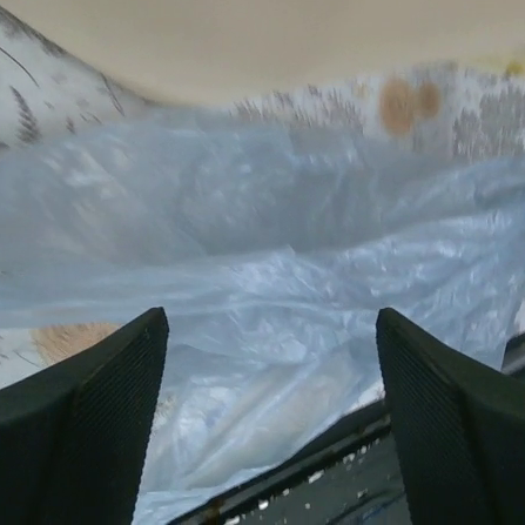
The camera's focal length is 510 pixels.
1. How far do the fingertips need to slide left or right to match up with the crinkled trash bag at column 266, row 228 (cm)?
left: 0.8 cm
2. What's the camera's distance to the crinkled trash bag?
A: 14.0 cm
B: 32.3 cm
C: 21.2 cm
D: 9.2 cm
B
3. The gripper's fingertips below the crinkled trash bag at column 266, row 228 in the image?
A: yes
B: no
A
